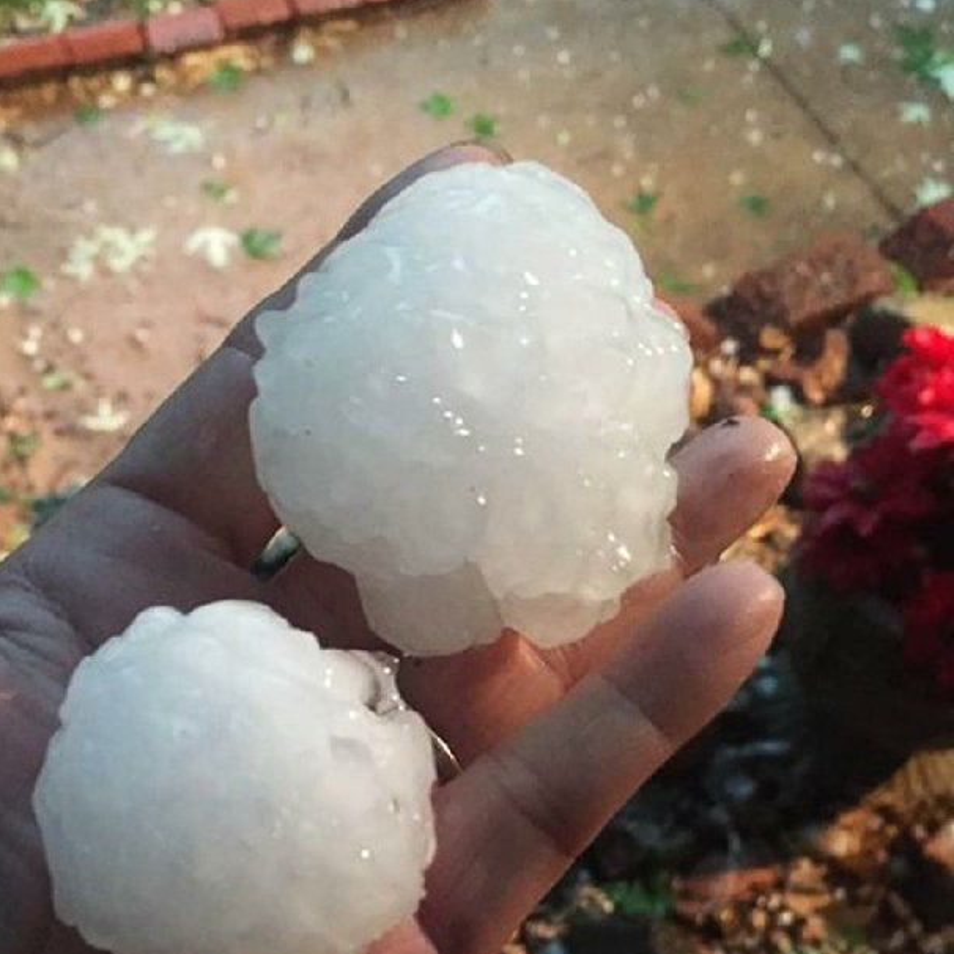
### I'd like the distance from the camera to the bumpy ice ball at (476, 411).
306 millimetres

### I'd like the distance from the camera to the point at (170, 854).
288 millimetres

### I'd like the distance from the camera to the point at (915, 822).
443 millimetres

### I'd like the distance from the camera to the point at (652, 458).
314 millimetres

### I'd like the distance from the camera to the point at (158, 680).
294 millimetres

### What's the 3D distance the bumpy ice ball at (476, 411) to the point at (915, 822)?
170 millimetres

### distance from the point at (158, 680) to the point at (170, 854)?
20 millimetres

